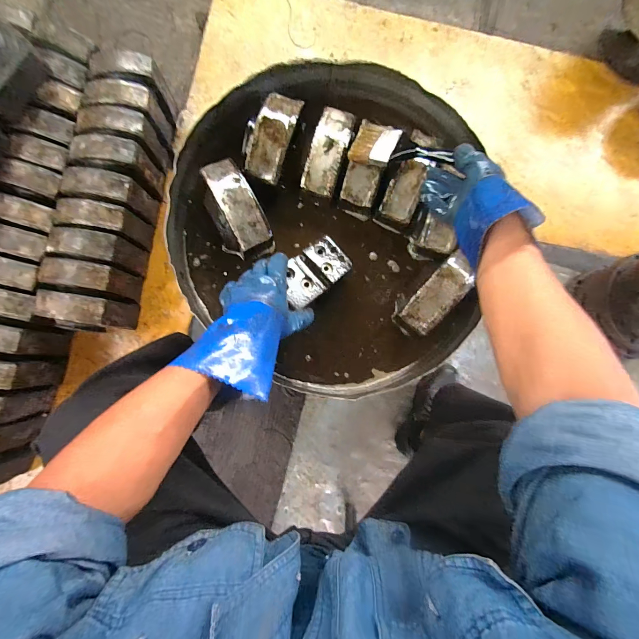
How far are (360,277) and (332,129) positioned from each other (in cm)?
26.4

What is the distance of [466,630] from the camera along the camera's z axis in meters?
0.186

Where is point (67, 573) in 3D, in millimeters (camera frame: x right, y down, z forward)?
(-191, 192, 231)

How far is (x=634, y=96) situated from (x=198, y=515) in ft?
6.047

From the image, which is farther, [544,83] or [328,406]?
[544,83]

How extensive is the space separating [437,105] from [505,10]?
981 mm

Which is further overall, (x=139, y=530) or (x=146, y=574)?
(x=139, y=530)

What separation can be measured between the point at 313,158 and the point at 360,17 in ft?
3.044

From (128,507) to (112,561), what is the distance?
0.044 metres

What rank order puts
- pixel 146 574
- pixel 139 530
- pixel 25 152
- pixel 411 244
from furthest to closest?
pixel 25 152 > pixel 411 244 > pixel 139 530 > pixel 146 574

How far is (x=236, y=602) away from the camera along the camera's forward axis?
21.2cm

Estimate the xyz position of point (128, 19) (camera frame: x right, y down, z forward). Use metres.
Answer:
(-0.618, -0.970, 0.987)

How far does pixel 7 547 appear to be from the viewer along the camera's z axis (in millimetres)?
217

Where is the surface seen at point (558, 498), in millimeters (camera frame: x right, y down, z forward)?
(168, 126, 215)

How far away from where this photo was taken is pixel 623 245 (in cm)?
100.7

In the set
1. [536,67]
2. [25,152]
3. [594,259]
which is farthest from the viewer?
[536,67]

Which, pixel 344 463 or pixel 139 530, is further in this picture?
pixel 344 463

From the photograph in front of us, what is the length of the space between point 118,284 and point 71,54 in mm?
576

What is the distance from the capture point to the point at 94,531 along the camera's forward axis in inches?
9.74

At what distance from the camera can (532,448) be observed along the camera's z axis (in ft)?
0.818

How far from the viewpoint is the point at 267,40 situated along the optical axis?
100.8 centimetres

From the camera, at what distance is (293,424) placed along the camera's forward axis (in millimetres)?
858

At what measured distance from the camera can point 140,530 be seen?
34.0 cm
